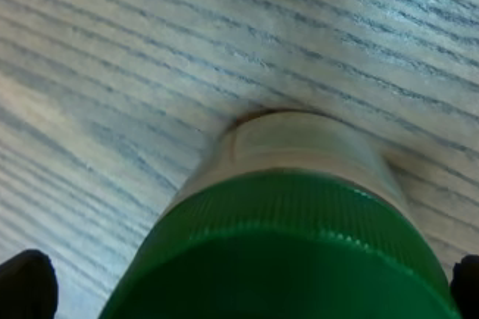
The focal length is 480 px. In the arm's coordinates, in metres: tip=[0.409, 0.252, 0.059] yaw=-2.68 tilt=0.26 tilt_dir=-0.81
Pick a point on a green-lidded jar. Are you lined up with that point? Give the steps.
Green-lidded jar: pixel (284, 275)
Where the gripper would land: (254, 277)
Gap right in the image ≈ 0.006 m
Gap up in the image ≈ 0.013 m
Image right, in the arm's axes = (cos(yaw), sin(yaw)) = (cos(-2.68), sin(-2.68)) = (-0.895, -0.445)
Image up, in the arm's axes = (-sin(yaw), cos(yaw)) = (0.445, -0.895)
Move = gap right * image right + gap up * image up = 0.006 * (-0.895, -0.445) + 0.013 * (0.445, -0.895) = (0.000, -0.014) m
New position = tip + move = (0.409, 0.252) + (0.000, -0.014) = (0.409, 0.238) m
Length of the move = sqrt(0.000^2 + (-0.014)^2) = 0.014 m
Lined up (within 0.02 m)? 0.014 < 0.02, so yes
